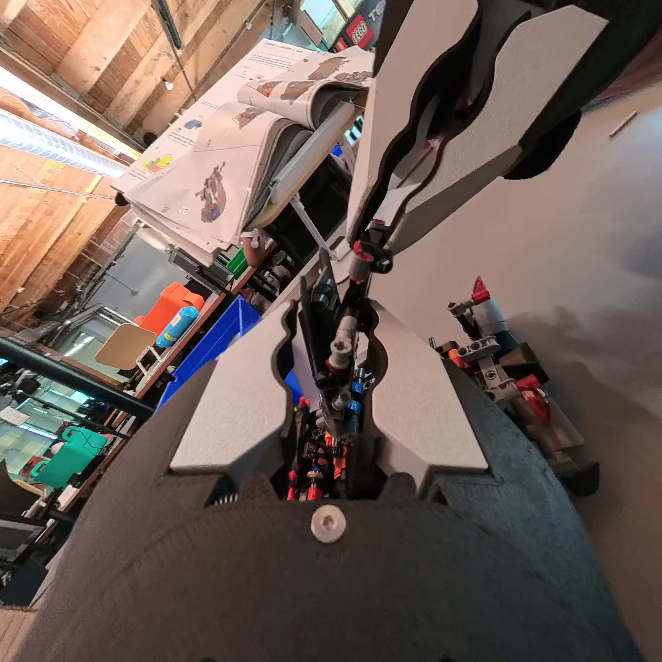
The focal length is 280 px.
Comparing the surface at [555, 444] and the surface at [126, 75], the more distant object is the surface at [126, 75].
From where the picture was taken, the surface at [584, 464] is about 117 mm away.
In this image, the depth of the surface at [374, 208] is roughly 124 mm.
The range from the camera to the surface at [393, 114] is 111 mm.
